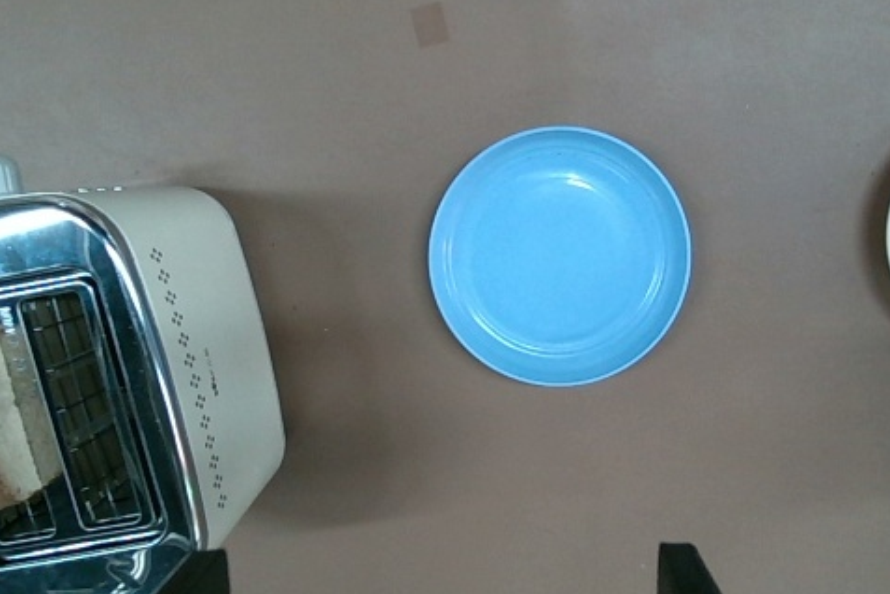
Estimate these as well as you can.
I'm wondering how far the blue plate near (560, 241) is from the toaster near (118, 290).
Roughly 31.1 cm.
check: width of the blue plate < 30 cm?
Yep.
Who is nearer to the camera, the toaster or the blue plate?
The toaster.
